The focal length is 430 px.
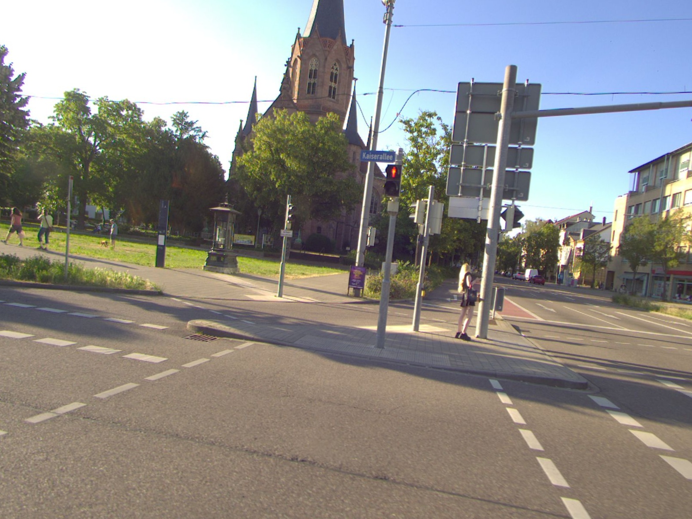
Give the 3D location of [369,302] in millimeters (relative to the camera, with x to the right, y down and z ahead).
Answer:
(956, 1666, 17264)

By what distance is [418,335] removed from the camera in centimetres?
992

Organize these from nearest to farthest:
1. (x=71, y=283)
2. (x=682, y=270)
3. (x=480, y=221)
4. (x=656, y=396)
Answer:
(x=656, y=396) → (x=480, y=221) → (x=71, y=283) → (x=682, y=270)

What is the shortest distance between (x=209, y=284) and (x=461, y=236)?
4543cm

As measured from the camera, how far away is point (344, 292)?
767 inches

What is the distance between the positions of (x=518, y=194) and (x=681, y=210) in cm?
5084

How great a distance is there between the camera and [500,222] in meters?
10.3

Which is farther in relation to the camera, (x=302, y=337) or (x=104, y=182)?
(x=104, y=182)

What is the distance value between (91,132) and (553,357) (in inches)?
2237

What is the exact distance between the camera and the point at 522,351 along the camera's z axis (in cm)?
942

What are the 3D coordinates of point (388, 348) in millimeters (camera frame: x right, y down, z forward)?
(776, 1586, 7807)

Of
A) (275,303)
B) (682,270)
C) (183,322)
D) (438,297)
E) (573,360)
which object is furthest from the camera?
(682,270)

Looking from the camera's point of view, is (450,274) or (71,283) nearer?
(71,283)

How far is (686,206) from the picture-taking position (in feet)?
179

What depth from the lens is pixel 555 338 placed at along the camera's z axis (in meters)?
12.2

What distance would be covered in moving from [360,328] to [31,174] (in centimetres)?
5619

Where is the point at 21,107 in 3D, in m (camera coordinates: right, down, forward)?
(-10.22, -4.61, 13.73)

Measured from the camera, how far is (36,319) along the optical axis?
7219 mm

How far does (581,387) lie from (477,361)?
1638mm

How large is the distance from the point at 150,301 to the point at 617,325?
58.8ft

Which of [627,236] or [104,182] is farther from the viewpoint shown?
[627,236]

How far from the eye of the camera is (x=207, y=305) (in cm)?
1129

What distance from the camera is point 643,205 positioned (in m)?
65.9
